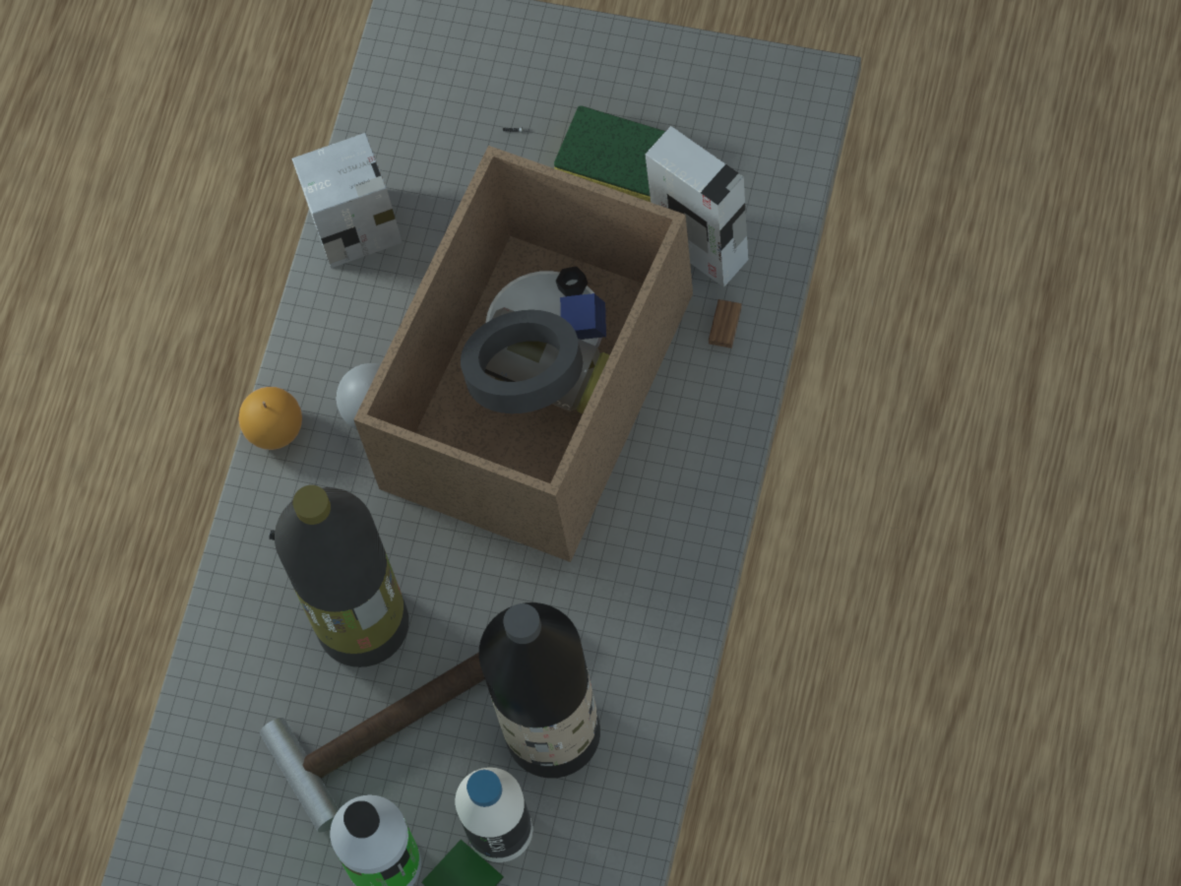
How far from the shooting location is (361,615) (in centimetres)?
271.3

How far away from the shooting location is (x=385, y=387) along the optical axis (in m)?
2.771

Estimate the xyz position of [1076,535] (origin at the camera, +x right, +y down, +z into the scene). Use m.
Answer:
(0.595, 0.113, 3.722)

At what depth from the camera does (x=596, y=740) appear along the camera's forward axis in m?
2.773

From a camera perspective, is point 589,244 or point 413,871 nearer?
point 413,871

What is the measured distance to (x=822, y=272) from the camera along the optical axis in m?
3.884

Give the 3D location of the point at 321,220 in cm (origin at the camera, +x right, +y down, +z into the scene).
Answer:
(-25.7, -21.3, 290.2)

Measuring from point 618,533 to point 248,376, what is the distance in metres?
1.134

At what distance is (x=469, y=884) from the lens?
2.741 m

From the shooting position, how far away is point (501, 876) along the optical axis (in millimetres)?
2742

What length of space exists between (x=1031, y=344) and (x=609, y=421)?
1.158 meters

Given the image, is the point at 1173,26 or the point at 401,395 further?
the point at 1173,26

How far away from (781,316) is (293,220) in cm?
118.9

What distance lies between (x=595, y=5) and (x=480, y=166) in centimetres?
127.3

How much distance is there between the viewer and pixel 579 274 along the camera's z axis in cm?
291.5

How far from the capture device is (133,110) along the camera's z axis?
4.049m

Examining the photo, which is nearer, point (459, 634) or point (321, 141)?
point (459, 634)

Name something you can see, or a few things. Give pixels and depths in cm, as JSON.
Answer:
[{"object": "box", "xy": [702, 202], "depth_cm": 281.6}]
